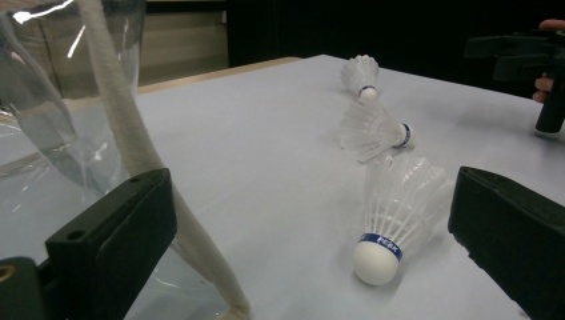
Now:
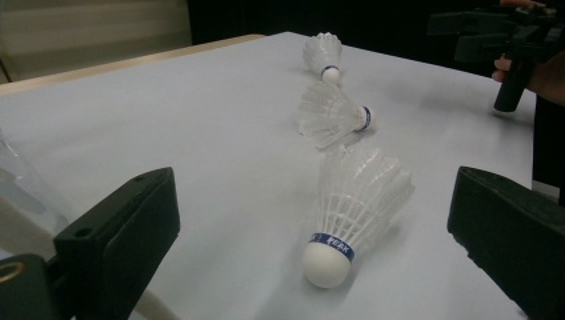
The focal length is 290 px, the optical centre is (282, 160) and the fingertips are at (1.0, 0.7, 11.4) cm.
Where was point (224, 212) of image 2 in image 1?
[275, 216]
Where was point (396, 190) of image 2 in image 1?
[442, 197]
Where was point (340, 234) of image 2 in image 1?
[389, 234]
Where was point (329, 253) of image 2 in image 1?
[379, 251]
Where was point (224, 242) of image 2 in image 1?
[276, 241]
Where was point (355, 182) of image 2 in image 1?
[402, 187]
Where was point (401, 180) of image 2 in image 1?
[447, 188]
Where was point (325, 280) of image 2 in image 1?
[375, 277]
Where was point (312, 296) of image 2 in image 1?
[362, 292]
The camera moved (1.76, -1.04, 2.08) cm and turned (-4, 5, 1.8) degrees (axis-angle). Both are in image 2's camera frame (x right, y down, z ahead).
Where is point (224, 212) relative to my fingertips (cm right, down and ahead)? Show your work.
Match in image 1: (275, 216)
Lens distortion: small
Corrected for the turn = (275, 216) rotated by (4, -5, -1.8) degrees = (251, 196)
Disparity in x = 251 - 224 = 27 px
Pixels from centre = 251 - 282 = -31 px
Depth = (focal length * move right - pixels from centre * move ahead) / disparity = (290 * 1.76 - (-31) * 2.08) / 27 = (510.4 - (-64.48)) / 27 = 574.88 / 27 = 21.3 cm
Right of the camera = (x - centre x) * depth / focal length = (224 - 282) * 21.3 / 290 = -4.3 cm
Down from the camera = (y - centre y) * depth / focal length = (212 - 160) * 21.3 / 290 = 3.8 cm
From the fingertips = (right, down, depth) - fingertips = (-4.3, 3.8, 21.3) - (1.0, 0.7, 11.4) = (-5.3, 3.1, 9.9) cm
Between the fingers? no
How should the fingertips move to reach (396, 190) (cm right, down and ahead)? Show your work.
Match in image 1: (442, 197)
Lens distortion: small
Corrected for the turn = (442, 197) rotated by (4, -5, -1.8) degrees = (410, 171)
Disparity in y = 171 - 190 = -19 px
Pixels from centre = 171 - 160 = 11 px
Depth = (focal length * move down - pixels from centre * move ahead) / disparity = (290 * (-1.04) - 11 * 2.08) / (-19) = (-301.6 - 22.88) / (-19) = -324.48 / (-19) = 17.1 cm
Right of the camera = (x - centre x) * depth / focal length = (396 - 282) * 17.1 / 290 = 6.7 cm
Down from the camera = (y - centre y) * depth / focal length = (190 - 160) * 17.1 / 290 = 1.8 cm
From the fingertips = (right, down, depth) - fingertips = (6.7, 1.8, 17.1) - (1.0, 0.7, 11.4) = (5.7, 1.1, 5.7) cm
Between the fingers? no
